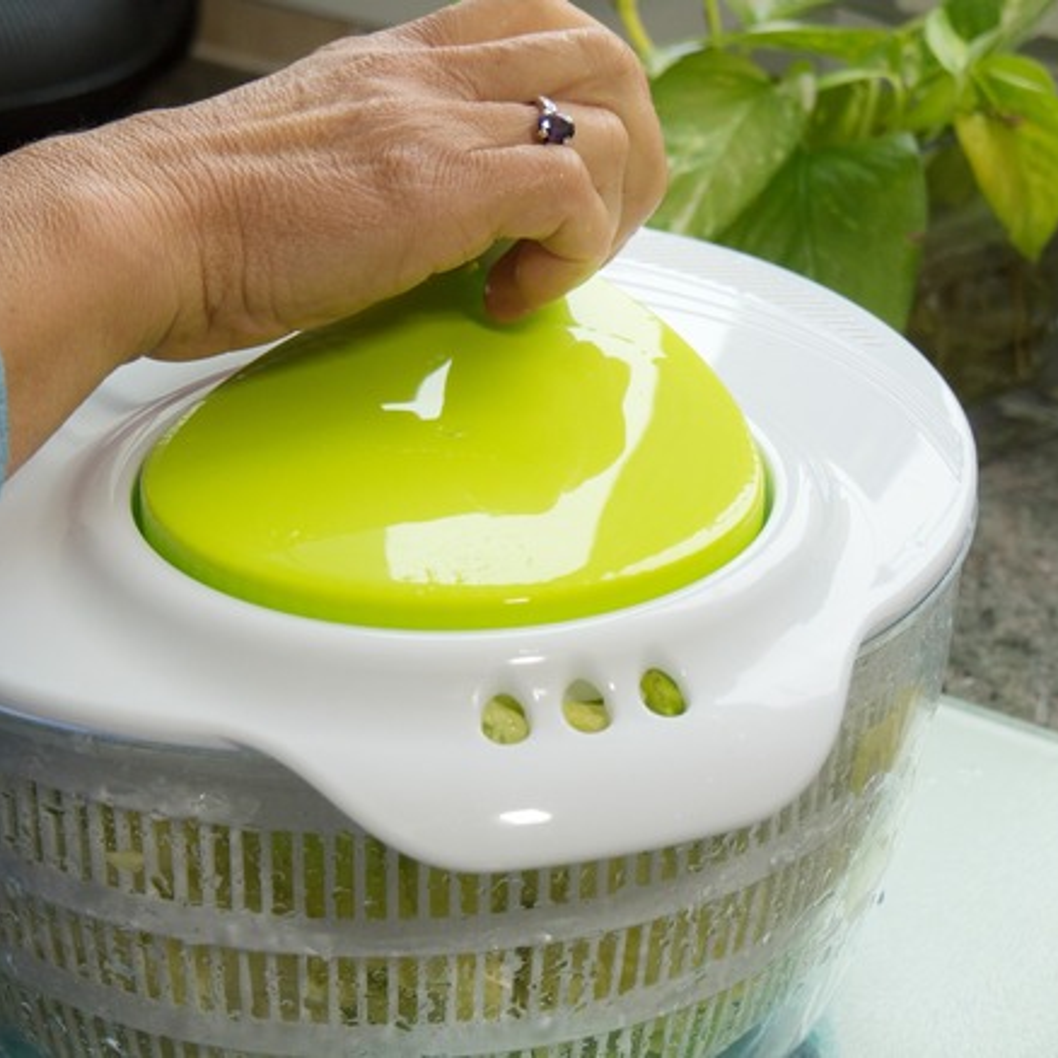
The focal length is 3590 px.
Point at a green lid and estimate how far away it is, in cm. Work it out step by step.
Pixel: (460, 464)
Edge pixels: (141, 489), (754, 445)
Size in the image = √((754 − 141)² + (489 − 445)²) = 615 px
Physical size ≈ 14.8 cm
Distance from the camera = focal length × physical size ÷ size in the image = 3590 × 14.8 ÷ 615 = 86.4 cm
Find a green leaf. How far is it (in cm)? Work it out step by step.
Pixel: (1022, 148)
Edge pixels: (1008, 56), (1037, 259)
Size in the image = √((1037 − 1008)² + (259 − 56)²) = 205 px
Physical size ≈ 7.2 cm
Distance from the camera = focal length × physical size ÷ size in the image = 3590 × 7.2 ÷ 205 = 126.1 cm
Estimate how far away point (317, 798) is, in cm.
80.5
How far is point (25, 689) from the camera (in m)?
0.81
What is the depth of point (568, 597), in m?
0.83
